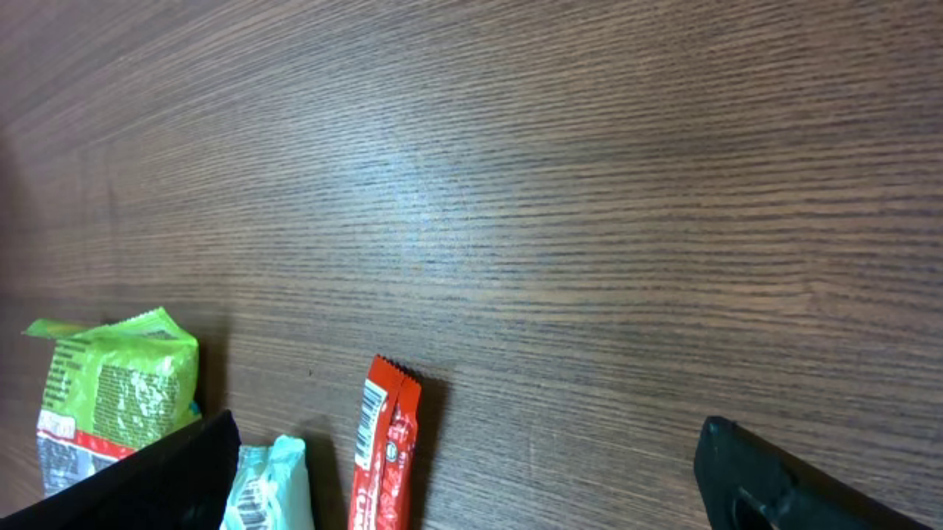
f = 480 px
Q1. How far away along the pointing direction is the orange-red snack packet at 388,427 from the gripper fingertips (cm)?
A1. Approx. 6.6 centimeters.

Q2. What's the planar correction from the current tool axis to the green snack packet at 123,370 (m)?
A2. The alignment correction needed for the green snack packet at 123,370 in the end effector's frame is 0.182 meters to the left and 0.083 meters down.

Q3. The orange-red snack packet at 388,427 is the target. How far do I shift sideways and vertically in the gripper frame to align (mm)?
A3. You'd move 30 millimeters to the left and 60 millimeters down.

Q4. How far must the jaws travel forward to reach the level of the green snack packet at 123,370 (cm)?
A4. Roughly 13.0 centimeters ahead of the tips.

